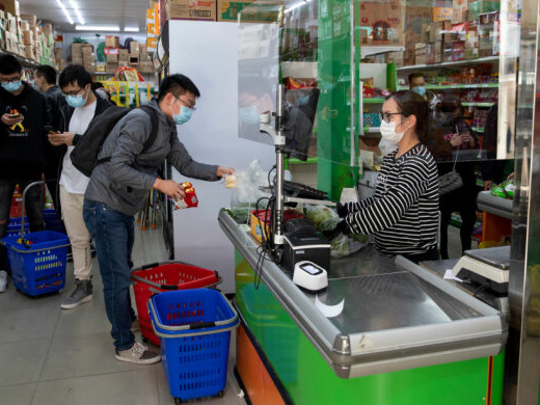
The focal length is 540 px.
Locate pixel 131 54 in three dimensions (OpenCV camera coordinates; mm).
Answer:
(-3582, -3823, 14019)

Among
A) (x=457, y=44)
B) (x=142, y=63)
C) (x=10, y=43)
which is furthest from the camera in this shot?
(x=142, y=63)

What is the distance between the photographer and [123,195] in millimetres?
3085

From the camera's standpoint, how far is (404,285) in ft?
6.67

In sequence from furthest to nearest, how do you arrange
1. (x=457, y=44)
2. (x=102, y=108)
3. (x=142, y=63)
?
(x=142, y=63)
(x=102, y=108)
(x=457, y=44)

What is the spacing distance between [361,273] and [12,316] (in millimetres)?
3102

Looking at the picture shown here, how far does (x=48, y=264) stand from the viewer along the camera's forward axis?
4.45 meters

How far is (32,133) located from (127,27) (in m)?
14.0

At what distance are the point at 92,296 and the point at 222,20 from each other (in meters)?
2.53

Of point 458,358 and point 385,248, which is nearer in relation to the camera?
point 458,358

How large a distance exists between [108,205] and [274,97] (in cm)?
125

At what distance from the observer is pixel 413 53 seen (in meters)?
2.32

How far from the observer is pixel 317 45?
6.99ft

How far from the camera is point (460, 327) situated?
159cm

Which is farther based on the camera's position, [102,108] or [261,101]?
[102,108]

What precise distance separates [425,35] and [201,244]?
2.83m

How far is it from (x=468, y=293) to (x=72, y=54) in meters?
14.6

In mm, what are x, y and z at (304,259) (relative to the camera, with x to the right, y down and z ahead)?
(133, 216, 2073)

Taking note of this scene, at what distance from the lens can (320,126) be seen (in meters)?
2.06

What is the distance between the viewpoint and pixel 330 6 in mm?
2066

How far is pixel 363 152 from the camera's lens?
2031 millimetres

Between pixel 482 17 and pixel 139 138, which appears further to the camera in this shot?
pixel 139 138

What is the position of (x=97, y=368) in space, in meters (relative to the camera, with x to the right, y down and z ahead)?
(-1.07, 1.02, 3.34)
